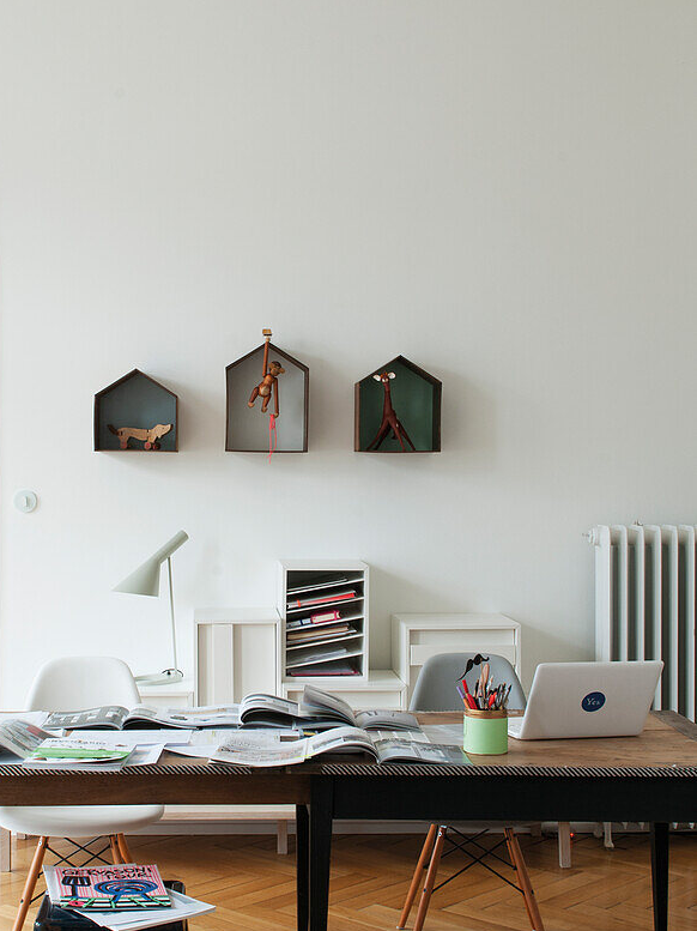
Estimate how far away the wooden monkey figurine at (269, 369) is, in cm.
462.5
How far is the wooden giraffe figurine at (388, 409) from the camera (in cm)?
462.7
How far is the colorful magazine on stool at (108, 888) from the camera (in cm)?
266.0
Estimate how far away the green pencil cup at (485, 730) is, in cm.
277.0
